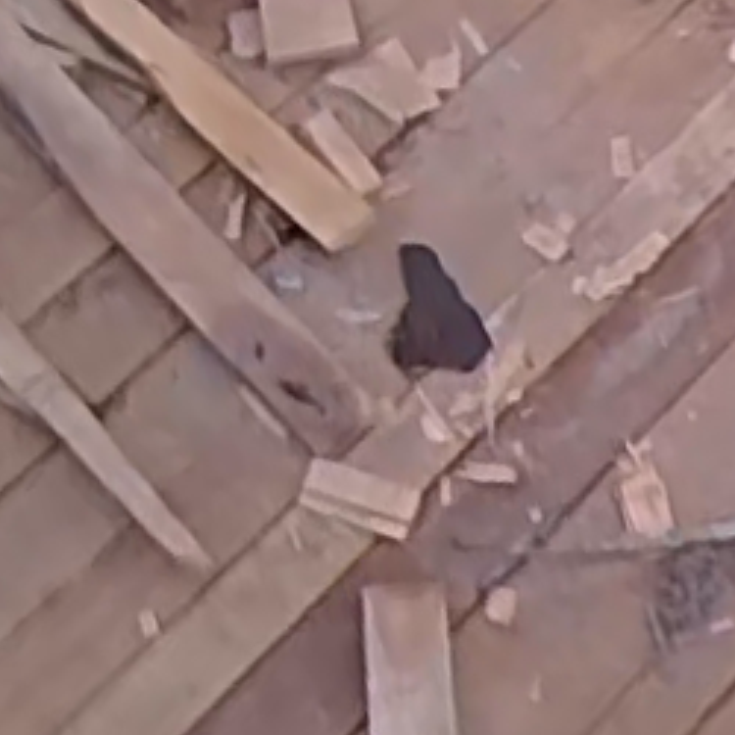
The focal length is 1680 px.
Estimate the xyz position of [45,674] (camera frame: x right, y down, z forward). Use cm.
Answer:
(-23.0, 22.0, 122.1)

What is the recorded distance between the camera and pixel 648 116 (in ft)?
4.536

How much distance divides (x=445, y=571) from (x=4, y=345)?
0.384m

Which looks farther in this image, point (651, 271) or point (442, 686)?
point (651, 271)

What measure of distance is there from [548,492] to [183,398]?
0.283 metres

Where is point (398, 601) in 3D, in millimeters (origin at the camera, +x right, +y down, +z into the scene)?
(23, 169, 1216)

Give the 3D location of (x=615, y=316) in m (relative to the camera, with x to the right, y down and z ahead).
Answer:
(0.196, -0.041, 1.314)

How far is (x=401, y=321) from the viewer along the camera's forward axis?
131.3 cm

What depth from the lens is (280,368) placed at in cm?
128.5

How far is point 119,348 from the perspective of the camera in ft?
4.282

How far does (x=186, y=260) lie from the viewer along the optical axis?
4.355 ft

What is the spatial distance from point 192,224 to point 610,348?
343 millimetres

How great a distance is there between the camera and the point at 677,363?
50.72 inches

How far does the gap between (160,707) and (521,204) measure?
0.484 meters

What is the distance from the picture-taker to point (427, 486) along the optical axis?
1262mm

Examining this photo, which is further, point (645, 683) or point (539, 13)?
point (539, 13)

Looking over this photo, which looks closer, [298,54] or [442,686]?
[442,686]

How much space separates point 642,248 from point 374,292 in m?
0.216

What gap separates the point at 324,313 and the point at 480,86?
24.0 cm

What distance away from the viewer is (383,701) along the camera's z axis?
119.3 cm

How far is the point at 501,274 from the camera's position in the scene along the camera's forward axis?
133.8 centimetres
